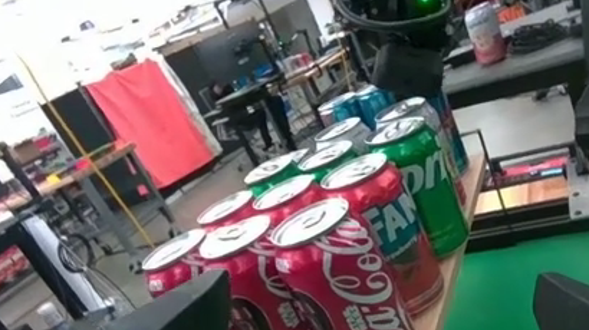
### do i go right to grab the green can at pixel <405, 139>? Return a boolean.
true

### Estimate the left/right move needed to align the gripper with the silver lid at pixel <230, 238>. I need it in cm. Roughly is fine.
It comes to 9 centimetres to the left.

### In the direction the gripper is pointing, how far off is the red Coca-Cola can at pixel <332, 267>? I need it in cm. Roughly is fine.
About 15 centimetres.

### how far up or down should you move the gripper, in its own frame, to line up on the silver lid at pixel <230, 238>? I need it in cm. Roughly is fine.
The gripper's vertical error to the silver lid at pixel <230, 238>, expressed in its own frame, is 7 centimetres down.

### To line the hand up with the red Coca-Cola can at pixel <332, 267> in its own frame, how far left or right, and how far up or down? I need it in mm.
You'd move 16 millimetres to the left and 69 millimetres down.

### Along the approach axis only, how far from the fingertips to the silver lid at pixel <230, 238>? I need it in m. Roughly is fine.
Approx. 0.20 metres.

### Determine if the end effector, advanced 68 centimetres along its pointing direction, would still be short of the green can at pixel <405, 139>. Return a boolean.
false

